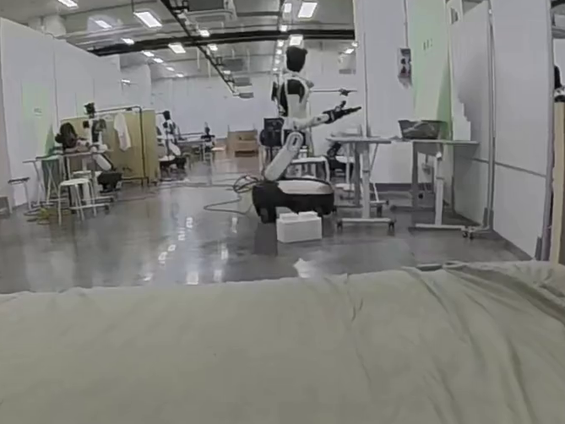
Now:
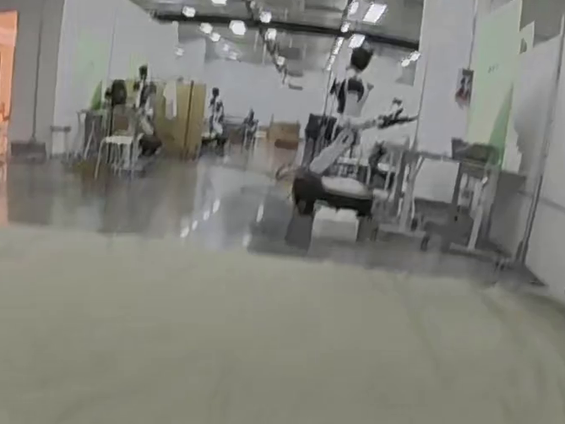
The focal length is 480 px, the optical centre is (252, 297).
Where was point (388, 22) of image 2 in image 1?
[323, 15]
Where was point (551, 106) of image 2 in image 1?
[490, 71]
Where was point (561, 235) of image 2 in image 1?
[522, 195]
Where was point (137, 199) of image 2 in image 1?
[106, 235]
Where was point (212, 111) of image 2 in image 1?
[166, 134]
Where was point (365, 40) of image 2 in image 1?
[302, 39]
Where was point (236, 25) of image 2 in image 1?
[175, 46]
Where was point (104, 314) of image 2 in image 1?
[45, 376]
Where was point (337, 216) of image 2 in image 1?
[299, 218]
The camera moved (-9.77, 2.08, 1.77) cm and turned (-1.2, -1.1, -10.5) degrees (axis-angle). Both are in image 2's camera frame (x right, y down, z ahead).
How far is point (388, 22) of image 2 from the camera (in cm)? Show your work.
Match in image 1: (323, 15)
Lens distortion: too large to triangulate
Depth ≈ 639.3 cm
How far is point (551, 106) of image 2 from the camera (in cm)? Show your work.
Match in image 1: (490, 71)
Lens distortion: too large to triangulate
Depth ≈ 277.0 cm
